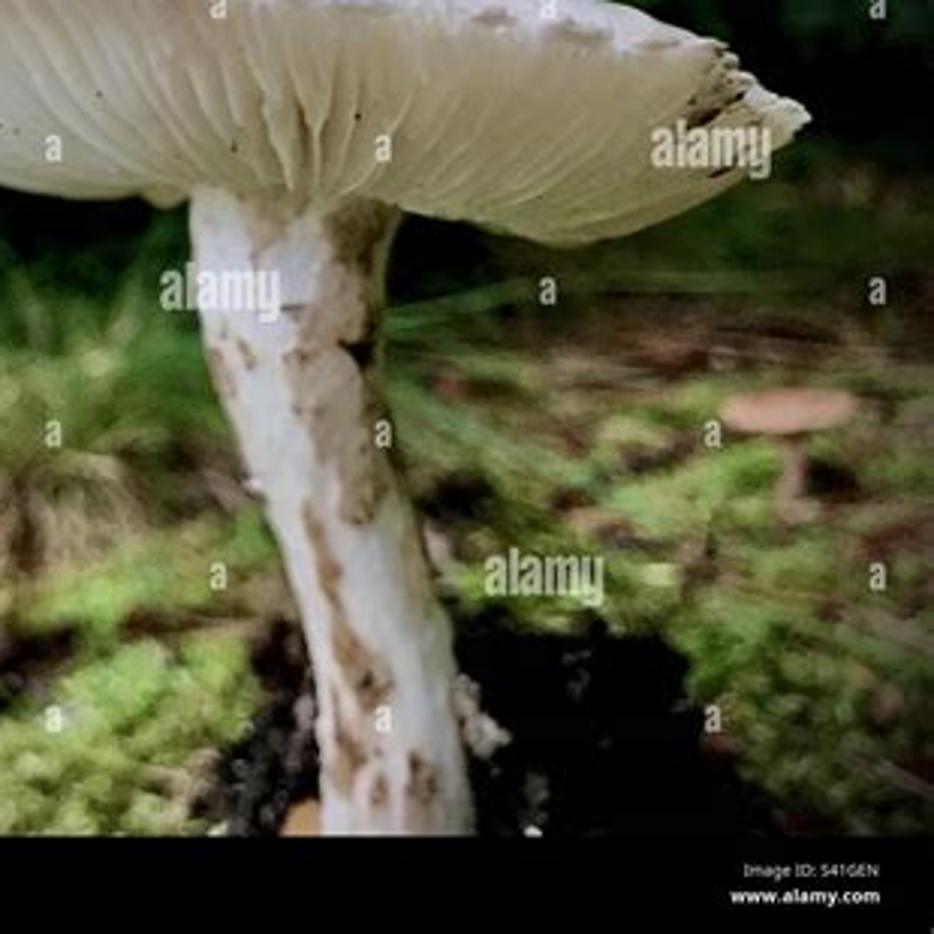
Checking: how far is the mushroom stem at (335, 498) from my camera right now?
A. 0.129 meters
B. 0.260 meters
B
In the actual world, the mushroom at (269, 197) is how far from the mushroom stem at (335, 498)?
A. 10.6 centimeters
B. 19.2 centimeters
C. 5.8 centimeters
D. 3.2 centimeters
D
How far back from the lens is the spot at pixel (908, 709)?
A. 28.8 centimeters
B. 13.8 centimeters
A
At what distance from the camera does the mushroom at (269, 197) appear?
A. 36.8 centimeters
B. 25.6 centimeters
B
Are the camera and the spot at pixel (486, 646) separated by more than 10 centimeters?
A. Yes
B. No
A
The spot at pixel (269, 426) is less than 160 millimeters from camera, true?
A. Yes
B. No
B
